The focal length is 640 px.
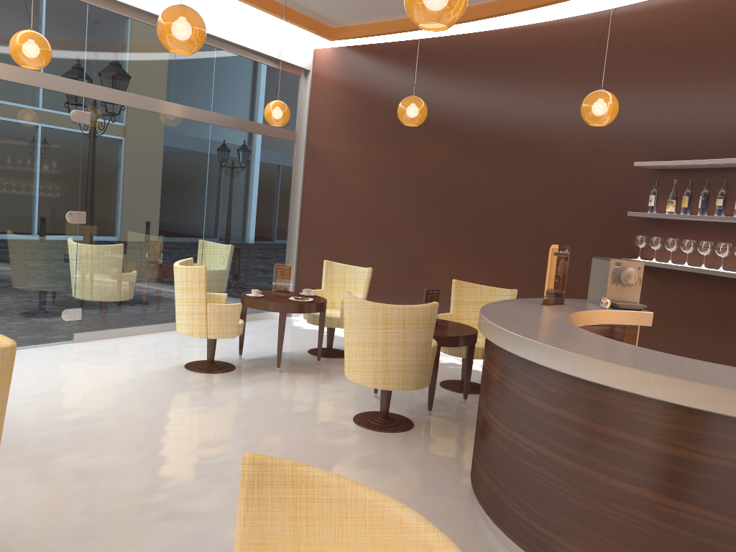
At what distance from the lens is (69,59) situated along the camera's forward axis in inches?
243

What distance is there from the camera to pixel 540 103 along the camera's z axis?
6.84 metres

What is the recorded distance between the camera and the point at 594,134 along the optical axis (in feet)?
20.9

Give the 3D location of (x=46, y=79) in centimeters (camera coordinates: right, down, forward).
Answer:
(-303, -185, 601)

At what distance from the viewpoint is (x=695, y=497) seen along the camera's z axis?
2444mm

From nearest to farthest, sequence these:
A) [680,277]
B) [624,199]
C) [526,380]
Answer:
[526,380] < [680,277] < [624,199]

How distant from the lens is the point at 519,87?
7031mm

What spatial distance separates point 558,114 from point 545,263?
1.57 m

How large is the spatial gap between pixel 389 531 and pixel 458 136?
665 centimetres

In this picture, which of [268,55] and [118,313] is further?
[268,55]

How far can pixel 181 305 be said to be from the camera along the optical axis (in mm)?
5812

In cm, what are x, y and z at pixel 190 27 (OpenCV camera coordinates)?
(-107, -150, 384)

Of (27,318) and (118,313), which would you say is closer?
(27,318)

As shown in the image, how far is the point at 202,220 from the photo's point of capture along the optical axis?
306 inches

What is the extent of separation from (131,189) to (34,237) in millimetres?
1176

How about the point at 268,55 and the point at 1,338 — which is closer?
the point at 1,338

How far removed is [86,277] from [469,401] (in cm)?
409

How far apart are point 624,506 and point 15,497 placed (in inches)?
117

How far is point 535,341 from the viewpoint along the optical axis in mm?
2951

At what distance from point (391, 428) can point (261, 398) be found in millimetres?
1168

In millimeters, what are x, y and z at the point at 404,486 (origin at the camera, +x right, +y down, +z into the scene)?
(218, 1270, 3836)

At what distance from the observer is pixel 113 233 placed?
268 inches

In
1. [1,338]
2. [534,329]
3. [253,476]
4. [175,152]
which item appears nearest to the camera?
[253,476]
